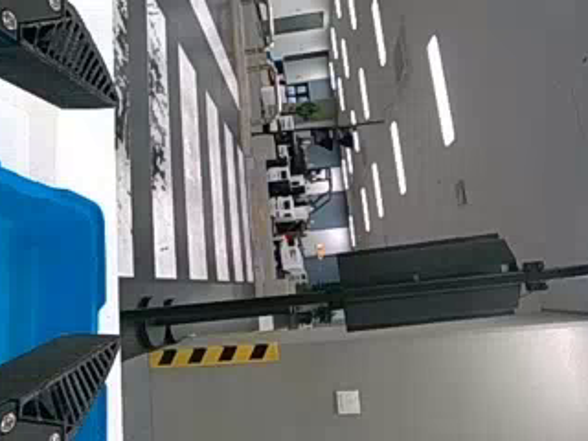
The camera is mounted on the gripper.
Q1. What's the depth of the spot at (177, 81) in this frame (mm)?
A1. 3495

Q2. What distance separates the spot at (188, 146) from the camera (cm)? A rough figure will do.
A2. 364

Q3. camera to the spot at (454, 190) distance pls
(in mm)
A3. 4594

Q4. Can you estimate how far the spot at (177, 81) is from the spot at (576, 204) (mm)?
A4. 3174

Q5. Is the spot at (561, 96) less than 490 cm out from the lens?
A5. Yes

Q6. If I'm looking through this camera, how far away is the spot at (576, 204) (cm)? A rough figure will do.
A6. 267

